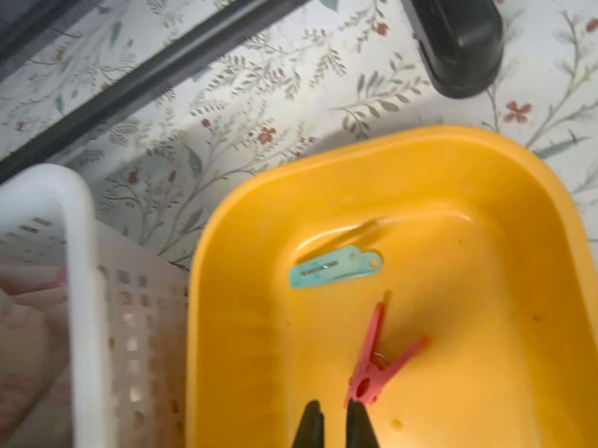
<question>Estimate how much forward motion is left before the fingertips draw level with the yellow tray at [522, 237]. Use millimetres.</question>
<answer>The yellow tray at [522, 237]: 68 millimetres.</answer>
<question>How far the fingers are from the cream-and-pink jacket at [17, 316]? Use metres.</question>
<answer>0.170 metres from the fingertips.</answer>
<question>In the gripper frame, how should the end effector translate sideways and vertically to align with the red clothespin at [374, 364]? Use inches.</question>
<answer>It's 0.7 inches to the right and 2.0 inches down in the gripper's frame.</answer>
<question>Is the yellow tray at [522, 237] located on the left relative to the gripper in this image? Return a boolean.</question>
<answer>False</answer>
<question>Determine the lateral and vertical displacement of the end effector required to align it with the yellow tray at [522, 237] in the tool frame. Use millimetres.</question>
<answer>The alignment correction needed for the yellow tray at [522, 237] in the gripper's frame is 83 millimetres to the right and 25 millimetres up.</answer>
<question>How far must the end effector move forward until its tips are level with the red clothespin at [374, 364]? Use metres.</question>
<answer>About 0.069 metres along the axis.</answer>
